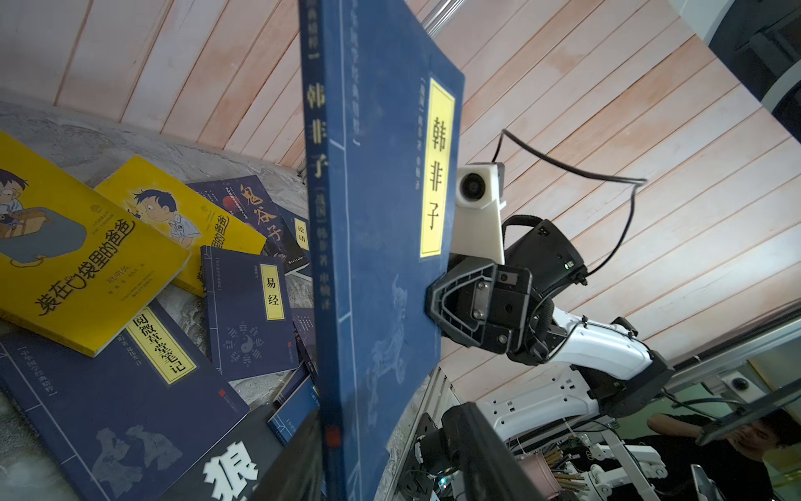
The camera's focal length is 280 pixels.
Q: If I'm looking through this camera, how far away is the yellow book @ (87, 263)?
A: Depth: 29.6 cm.
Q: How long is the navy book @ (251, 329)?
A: That's around 17.7 cm.
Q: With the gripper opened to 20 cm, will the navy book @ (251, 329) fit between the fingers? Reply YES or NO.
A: YES
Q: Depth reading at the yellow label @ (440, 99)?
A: Roughly 14.9 cm from the viewpoint.
